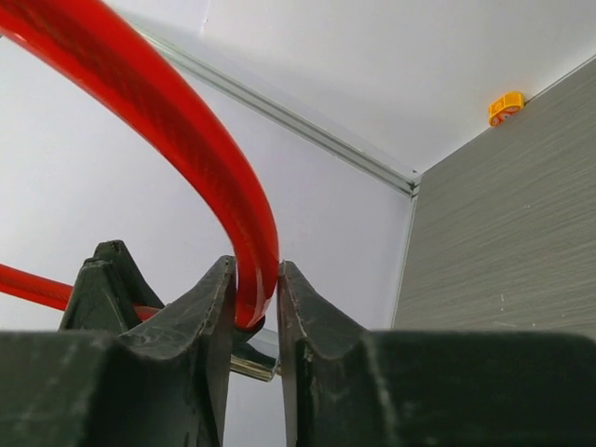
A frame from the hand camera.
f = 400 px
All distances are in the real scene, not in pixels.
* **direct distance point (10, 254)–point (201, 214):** 0.332 m.
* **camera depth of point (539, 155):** 0.649 m.
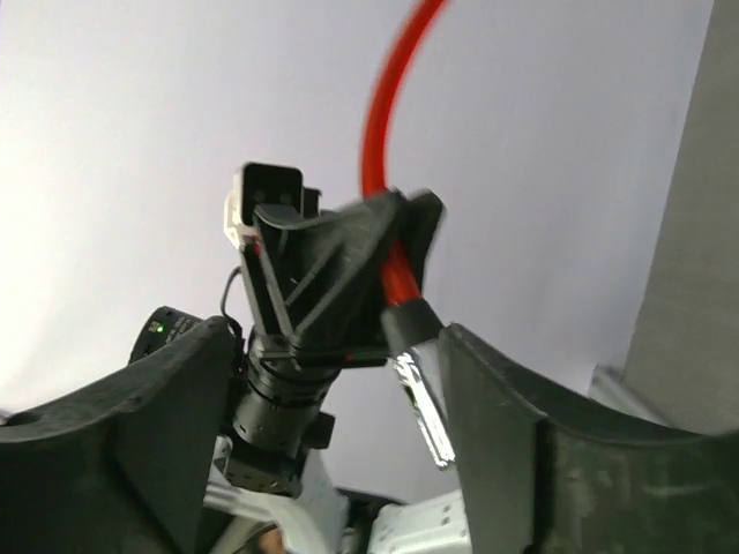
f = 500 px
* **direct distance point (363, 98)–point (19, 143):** 0.534 m.
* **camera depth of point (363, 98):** 0.661 m.
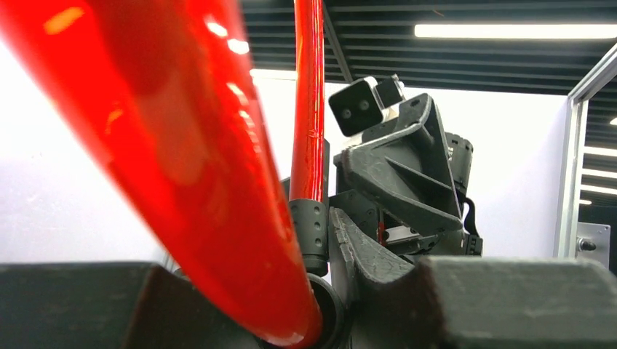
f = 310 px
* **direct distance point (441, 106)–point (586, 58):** 2.123 m.
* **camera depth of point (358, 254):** 0.088 m.
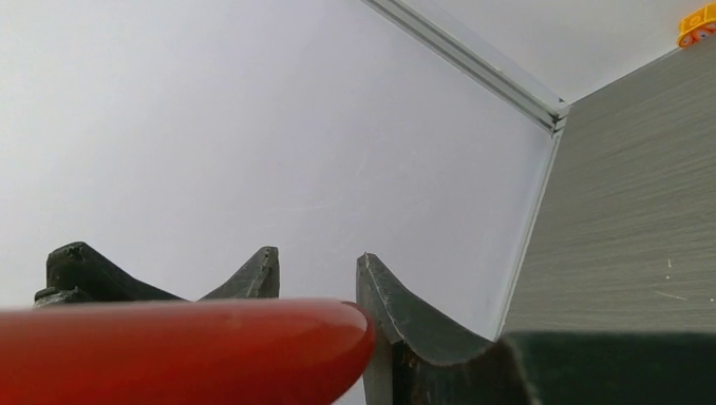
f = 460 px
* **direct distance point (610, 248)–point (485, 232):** 0.252 m.
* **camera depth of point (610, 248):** 0.615 m.
